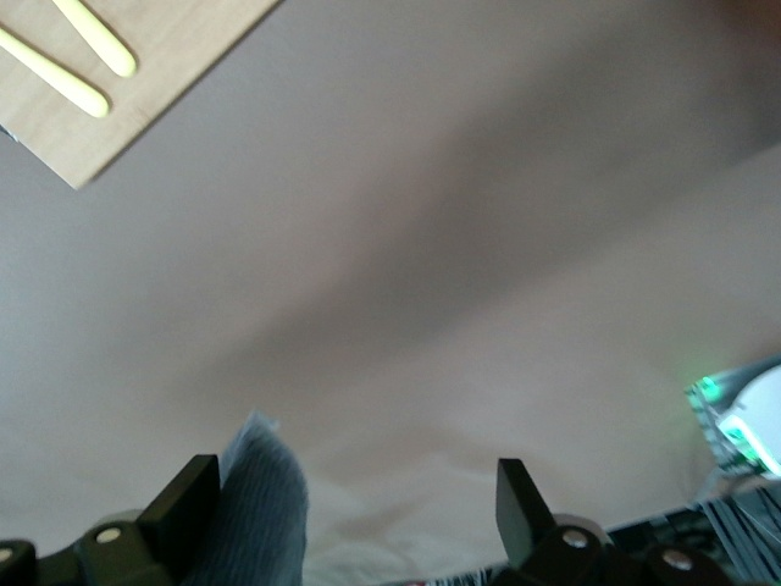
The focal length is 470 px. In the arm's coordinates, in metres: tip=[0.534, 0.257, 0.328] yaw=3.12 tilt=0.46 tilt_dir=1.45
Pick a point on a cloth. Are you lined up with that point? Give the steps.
Cloth: at (264, 519)
Going straight down, the gripper lands at: (395, 166)
Offset right in the image ≈ -0.028 m
Offset up in the image ≈ 0.004 m
Image right, in the arm's axes = (cos(yaw), sin(yaw)) = (cos(3.12), sin(3.12)) = (-1.000, 0.022)
Image up, in the arm's axes = (-sin(yaw), cos(yaw)) = (-0.022, -1.000)
Move = offset right × image right + offset up × image up = -0.028 × (-1.000, 0.022) + 0.004 × (-0.022, -1.000) = (0.028, -0.005) m
New position = tip + move = (0.534, 0.257) + (0.028, -0.005) = (0.562, 0.252) m
Distance to move = √(0.028² + (-0.005)²) = 0.028 m
Lined up (within 0.02 m)? 0.028 ≥ 0.02, so no
